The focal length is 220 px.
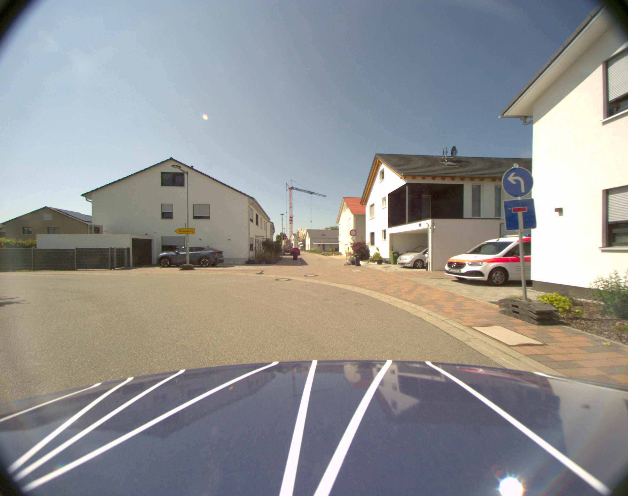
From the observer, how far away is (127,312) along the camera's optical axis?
5954 mm

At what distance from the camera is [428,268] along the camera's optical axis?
41.6 ft

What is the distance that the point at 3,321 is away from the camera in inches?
212

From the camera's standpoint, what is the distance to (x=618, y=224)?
497 centimetres

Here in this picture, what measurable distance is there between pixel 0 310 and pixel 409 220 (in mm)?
18419

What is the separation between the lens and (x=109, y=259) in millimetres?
14387

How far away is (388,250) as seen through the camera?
729 inches

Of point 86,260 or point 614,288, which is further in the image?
point 86,260

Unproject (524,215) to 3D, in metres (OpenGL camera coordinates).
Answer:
(4.03, 0.66, -4.25)

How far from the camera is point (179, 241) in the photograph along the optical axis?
1929cm

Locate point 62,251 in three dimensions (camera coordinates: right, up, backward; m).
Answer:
(-16.27, -0.06, -14.22)

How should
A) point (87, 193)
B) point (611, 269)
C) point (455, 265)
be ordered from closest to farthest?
point (611, 269) → point (455, 265) → point (87, 193)

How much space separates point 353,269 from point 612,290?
36.3ft

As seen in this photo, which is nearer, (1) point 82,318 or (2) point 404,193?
(1) point 82,318

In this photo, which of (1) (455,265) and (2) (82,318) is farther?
(1) (455,265)

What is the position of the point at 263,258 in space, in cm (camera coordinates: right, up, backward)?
(-493, -72, -2085)

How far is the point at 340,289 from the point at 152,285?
27.7 ft

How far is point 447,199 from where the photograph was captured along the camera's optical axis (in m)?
17.5

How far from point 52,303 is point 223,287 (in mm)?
5021

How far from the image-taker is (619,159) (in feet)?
16.0

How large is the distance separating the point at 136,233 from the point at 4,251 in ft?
22.1

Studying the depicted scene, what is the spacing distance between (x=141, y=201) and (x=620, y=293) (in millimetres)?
25804

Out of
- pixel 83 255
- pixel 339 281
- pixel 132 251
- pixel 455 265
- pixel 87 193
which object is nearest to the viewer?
pixel 455 265
